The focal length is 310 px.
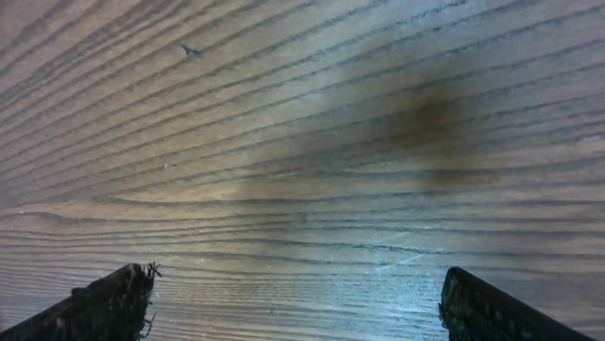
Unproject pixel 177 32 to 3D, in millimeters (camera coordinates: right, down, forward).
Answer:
(-57, -63, 142)

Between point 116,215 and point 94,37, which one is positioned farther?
point 116,215

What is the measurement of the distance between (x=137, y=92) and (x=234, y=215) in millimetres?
81

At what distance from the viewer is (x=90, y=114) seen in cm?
17.0

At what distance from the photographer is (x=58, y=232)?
20.6 cm

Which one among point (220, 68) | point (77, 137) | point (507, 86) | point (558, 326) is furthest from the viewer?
point (77, 137)

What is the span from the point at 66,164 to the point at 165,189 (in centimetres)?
7.3

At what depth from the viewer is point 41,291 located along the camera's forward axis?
23.1 centimetres

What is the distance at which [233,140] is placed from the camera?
148 mm

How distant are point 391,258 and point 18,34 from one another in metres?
0.233

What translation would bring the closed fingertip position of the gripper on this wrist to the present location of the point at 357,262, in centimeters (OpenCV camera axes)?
(2.8, 1.0, 5.0)

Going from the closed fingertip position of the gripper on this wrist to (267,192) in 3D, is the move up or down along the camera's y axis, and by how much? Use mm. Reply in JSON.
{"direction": "up", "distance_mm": 23}

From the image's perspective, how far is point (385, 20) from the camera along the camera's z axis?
11.5cm

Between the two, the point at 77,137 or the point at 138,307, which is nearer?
the point at 138,307

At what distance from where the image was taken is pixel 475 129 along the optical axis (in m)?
0.116

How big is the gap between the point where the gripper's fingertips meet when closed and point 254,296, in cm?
8.7

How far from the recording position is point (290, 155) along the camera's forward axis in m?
0.141

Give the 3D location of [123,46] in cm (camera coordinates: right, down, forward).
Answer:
(-8.8, -6.1, 15.2)

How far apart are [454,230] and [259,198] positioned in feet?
0.291

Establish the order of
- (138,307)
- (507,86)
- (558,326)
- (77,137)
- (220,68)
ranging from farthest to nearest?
(77,137)
(220,68)
(507,86)
(138,307)
(558,326)

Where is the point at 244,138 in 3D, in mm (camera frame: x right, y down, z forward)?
(-26, -14, 146)

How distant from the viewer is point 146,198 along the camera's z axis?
174mm

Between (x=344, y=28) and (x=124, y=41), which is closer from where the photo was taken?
(x=344, y=28)

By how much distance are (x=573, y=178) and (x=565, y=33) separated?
0.050 metres

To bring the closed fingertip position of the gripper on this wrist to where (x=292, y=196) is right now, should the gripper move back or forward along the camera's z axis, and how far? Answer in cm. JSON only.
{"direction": "forward", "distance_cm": 5.1}

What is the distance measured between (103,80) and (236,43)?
0.082 m

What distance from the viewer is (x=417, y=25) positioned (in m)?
0.112
